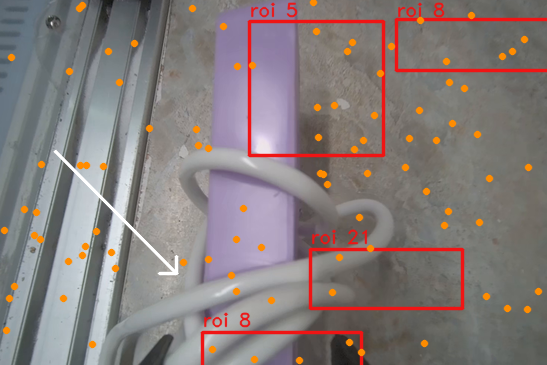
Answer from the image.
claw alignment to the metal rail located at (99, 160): 10.3 cm left, 3.7 cm up
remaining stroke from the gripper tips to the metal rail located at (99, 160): 9.7 cm
